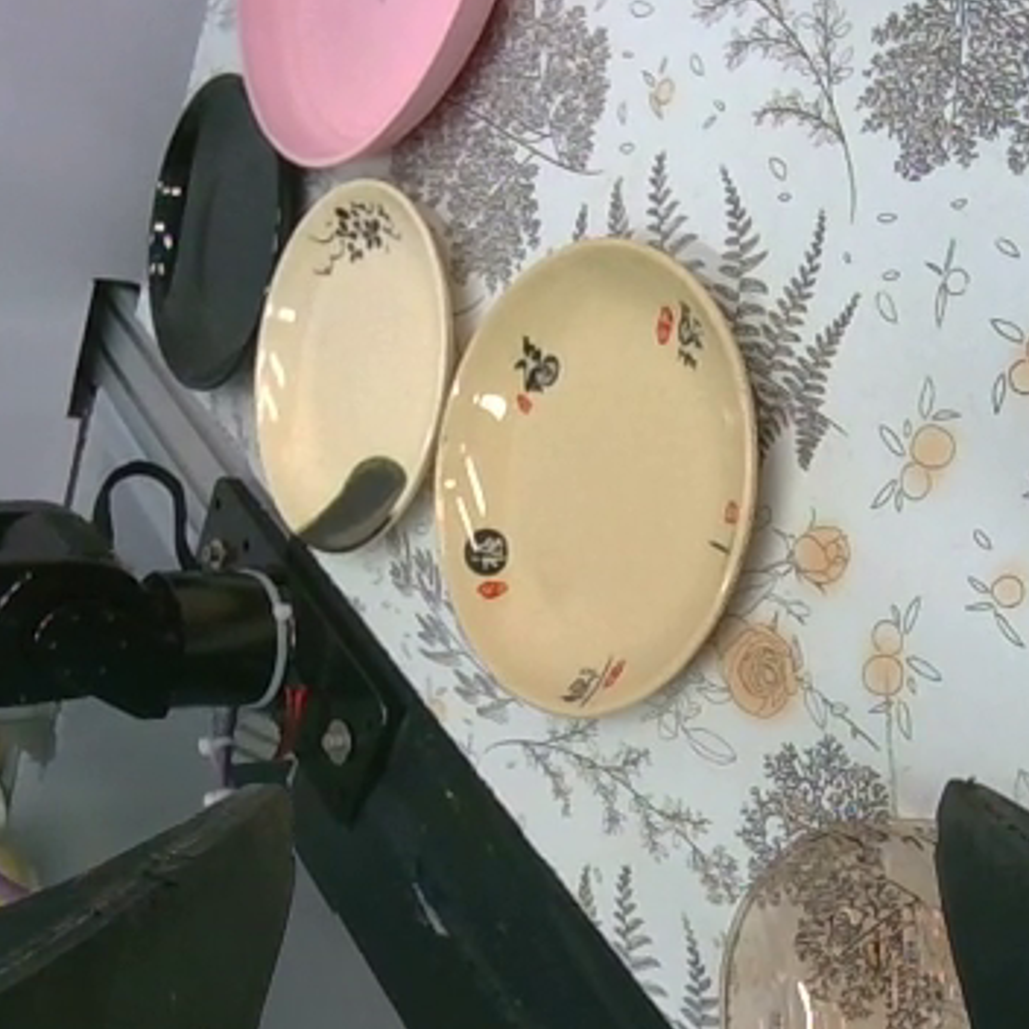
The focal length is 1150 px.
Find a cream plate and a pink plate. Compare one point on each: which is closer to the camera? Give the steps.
Cream plate: at (600, 460), depth ≈ 38.1 cm
Pink plate: at (361, 36), depth ≈ 48.5 cm
Depths: 38.1 < 48.5
Closer: cream plate
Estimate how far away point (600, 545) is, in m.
0.38
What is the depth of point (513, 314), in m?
0.40
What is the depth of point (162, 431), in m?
0.66
